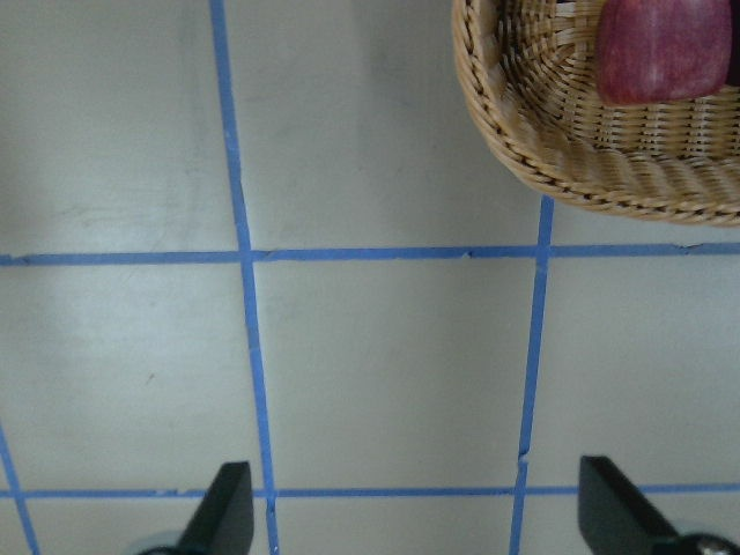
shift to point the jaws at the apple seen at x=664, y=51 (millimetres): 164 right, 175 up
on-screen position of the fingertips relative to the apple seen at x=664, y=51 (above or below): below
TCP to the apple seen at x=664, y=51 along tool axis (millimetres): 184
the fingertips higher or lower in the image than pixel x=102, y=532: higher
